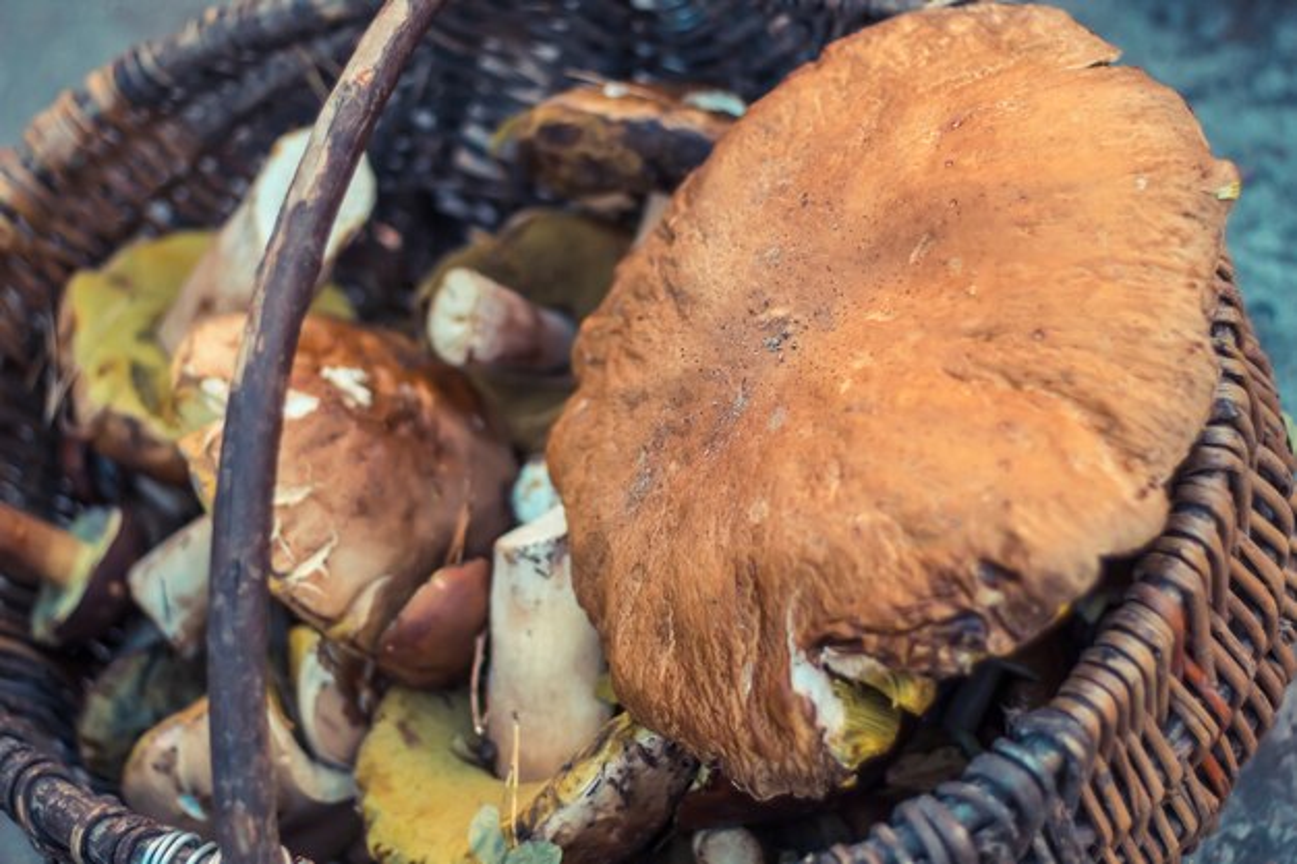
Out of the white mushroom stem at (539, 653) and the spot at pixel (902, 405), the one further from the camera is the white mushroom stem at (539, 653).
Subtracting the depth of the spot at pixel (1175, 326) from that of the brown mushroom at (150, 303) gives twenty-two centimetres.
Looking through the camera, the mushroom cap at (361, 469) is about fifty-four centimetres away.
From the viewpoint of this photo, the spot at pixel (1082, 112) is forty-six centimetres away.
